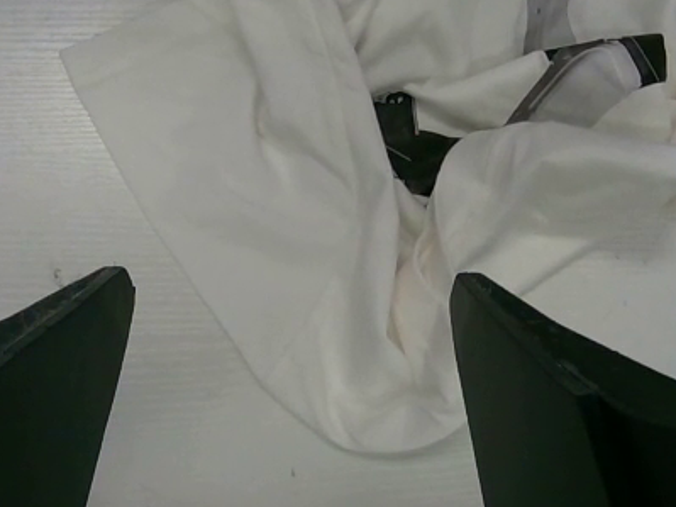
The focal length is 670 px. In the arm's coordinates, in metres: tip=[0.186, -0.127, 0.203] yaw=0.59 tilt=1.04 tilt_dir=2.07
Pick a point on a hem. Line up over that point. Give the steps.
Hem: pixel (293, 309)
Spot straight below the gripper: (247, 299)
Gap right in the image ≈ 0.023 m
Gap up in the image ≈ -0.005 m
Image right, in the arm's axes = (cos(yaw), sin(yaw)) = (cos(0.59), sin(0.59)) = (0.831, 0.556)
Image up, in the arm's axes = (-sin(yaw), cos(yaw)) = (-0.556, 0.831)
Move = gap right × image right + gap up × image up = 0.023 × (0.831, 0.556) + (-0.005) × (-0.556, 0.831) = (0.022, 0.009) m
New position = tip + move = (0.186, -0.127) + (0.022, 0.009) = (0.208, -0.118) m
Distance to move = √(0.022² + 0.009²) = 0.024 m
Lined up to begin with (within 0.02 m)? 0.024 ≥ 0.02, so no
